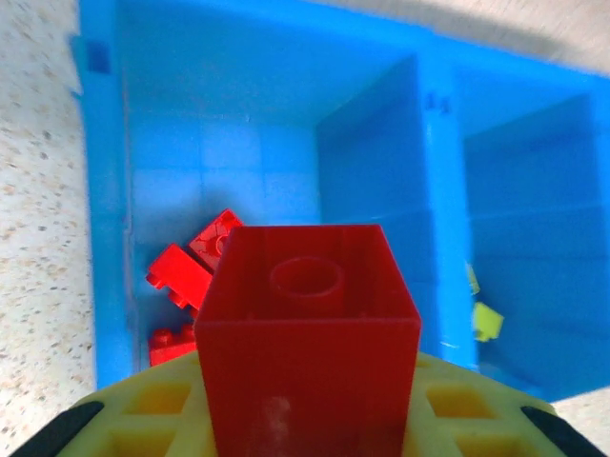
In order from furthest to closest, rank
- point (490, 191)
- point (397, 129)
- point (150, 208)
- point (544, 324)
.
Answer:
point (490, 191)
point (544, 324)
point (150, 208)
point (397, 129)

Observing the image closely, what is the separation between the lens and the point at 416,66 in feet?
0.588

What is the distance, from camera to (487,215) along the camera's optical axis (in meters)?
0.317

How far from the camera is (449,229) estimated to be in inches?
6.98

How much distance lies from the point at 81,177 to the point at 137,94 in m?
0.057

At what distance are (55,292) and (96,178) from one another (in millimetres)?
121

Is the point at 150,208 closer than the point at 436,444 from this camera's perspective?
No

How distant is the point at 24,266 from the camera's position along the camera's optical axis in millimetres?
197

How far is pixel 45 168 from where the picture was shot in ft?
0.669

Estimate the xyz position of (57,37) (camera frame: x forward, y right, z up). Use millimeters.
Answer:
(210, -142, 109)

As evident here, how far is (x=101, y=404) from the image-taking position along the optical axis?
0.062 meters

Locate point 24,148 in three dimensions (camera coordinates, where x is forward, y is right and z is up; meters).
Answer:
(0.200, -0.153, 0.044)

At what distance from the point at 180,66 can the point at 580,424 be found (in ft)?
1.662

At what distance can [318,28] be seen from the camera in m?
0.156

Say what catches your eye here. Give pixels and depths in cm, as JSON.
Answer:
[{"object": "blue tray", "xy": [100, 238], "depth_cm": 11.8}, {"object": "red brick", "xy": [307, 324], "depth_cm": 5.1}]

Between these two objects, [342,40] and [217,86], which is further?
[217,86]

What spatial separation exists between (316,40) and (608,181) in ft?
0.710

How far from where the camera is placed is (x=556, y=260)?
0.268 metres
